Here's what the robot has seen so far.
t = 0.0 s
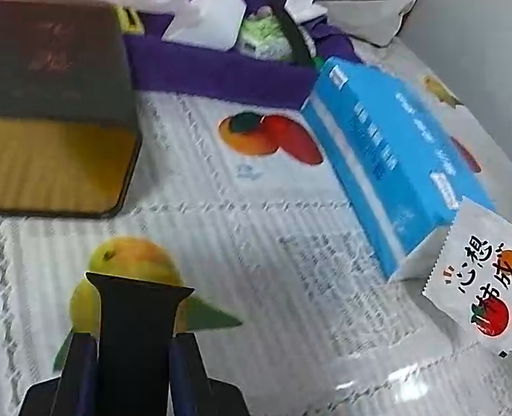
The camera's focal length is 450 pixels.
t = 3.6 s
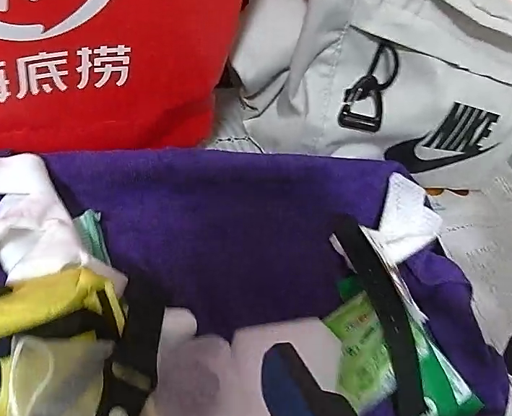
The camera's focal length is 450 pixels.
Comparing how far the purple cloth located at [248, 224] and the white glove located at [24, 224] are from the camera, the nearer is the white glove.
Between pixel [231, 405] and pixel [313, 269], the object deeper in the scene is pixel [313, 269].
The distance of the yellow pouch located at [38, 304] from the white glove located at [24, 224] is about fifty-four millimetres.
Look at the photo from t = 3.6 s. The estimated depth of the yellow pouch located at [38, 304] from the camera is one hundred fifty-eight millimetres.
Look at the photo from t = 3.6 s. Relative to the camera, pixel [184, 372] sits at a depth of one hundred eighty-eight millimetres.
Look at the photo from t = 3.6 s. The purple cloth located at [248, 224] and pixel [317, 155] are seventy millimetres apart.
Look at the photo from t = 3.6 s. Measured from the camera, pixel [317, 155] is three hundred twelve millimetres away.
